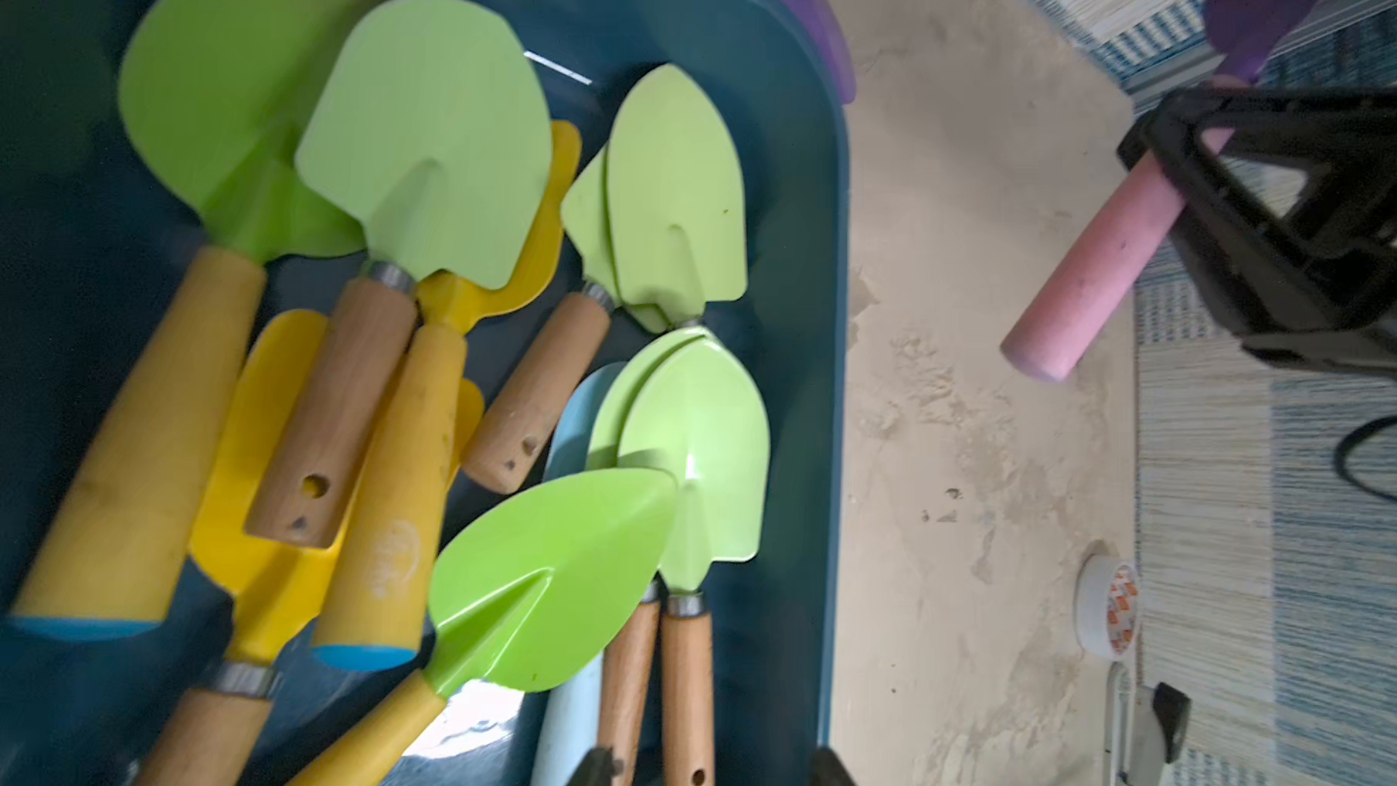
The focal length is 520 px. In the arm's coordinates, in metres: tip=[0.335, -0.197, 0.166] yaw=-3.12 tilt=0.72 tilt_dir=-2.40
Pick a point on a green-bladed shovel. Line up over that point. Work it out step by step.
Green-bladed shovel: at (555, 572)
Where the gripper would land: (535, 569)
Error right in the picture ≈ 0.007 m
Error up in the picture ≈ -0.002 m
Picture right, in the arm's axes = (cos(yaw), sin(yaw)) = (cos(-3.12), sin(-3.12)) = (-1.000, -0.022)
Picture up, in the arm's axes = (-sin(yaw), cos(yaw)) = (0.022, -1.000)
Move = error right * picture right + error up * picture up = 0.007 * (-1.000, -0.022) + (-0.002) * (0.022, -1.000) = (-0.007, 0.002) m
Target = tip + move = (0.335, -0.197) + (-0.007, 0.002) = (0.328, -0.195) m
Length of the move = sqrt((-0.007)^2 + 0.002^2) = 0.007 m
Lined up before moving (within 0.02 m)? 0.007 < 0.02, so yes
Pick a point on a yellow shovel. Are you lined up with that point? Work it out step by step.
Yellow shovel: at (229, 505)
Where the gripper would land: (535, 569)
Error right in the picture ≈ -0.089 m
Error up in the picture ≈ 0.030 m
Picture right, in the arm's axes = (cos(yaw), sin(yaw)) = (cos(-3.12), sin(-3.12)) = (-1.000, -0.022)
Picture up, in the arm's axes = (-sin(yaw), cos(yaw)) = (0.022, -1.000)
Move = error right * picture right + error up * picture up = -0.089 * (-1.000, -0.022) + 0.030 * (0.022, -1.000) = (0.090, -0.028) m
Target = tip + move = (0.335, -0.197) + (0.090, -0.028) = (0.425, -0.225) m
Length of the move = sqrt(0.090^2 + (-0.028)^2) = 0.094 m
Lined up (within 0.02 m)? 0.094 >= 0.02, so no
